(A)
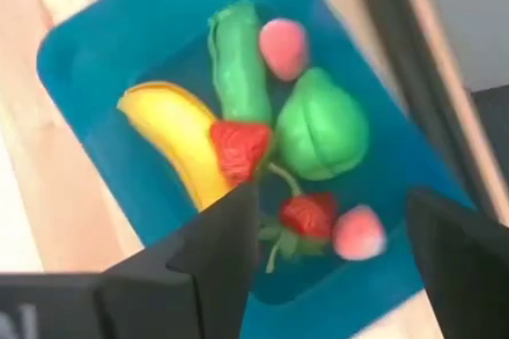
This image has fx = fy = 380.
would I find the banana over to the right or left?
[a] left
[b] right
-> [a]
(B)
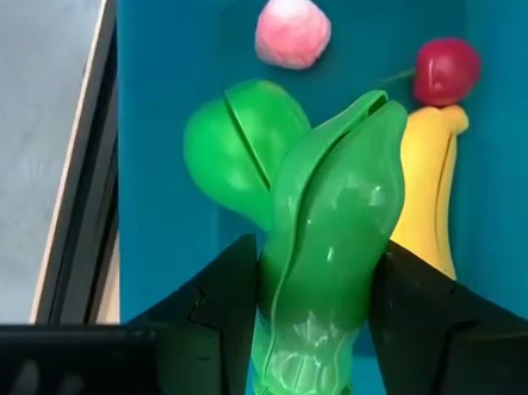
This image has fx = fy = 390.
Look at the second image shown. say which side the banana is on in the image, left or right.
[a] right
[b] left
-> [a]
